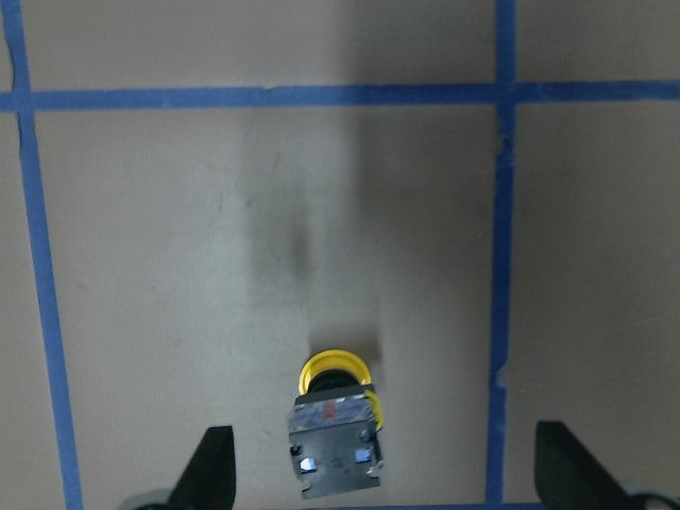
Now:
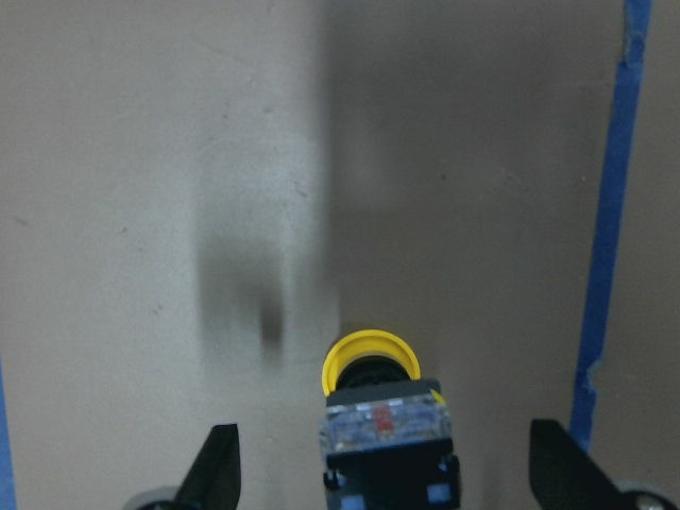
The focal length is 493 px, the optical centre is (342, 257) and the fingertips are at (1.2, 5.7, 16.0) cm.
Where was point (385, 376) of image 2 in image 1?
[338, 383]
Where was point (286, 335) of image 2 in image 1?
[271, 356]
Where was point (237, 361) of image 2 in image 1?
[237, 377]
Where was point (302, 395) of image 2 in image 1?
[284, 399]
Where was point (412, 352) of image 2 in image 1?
[364, 363]
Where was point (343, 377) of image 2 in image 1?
[311, 385]
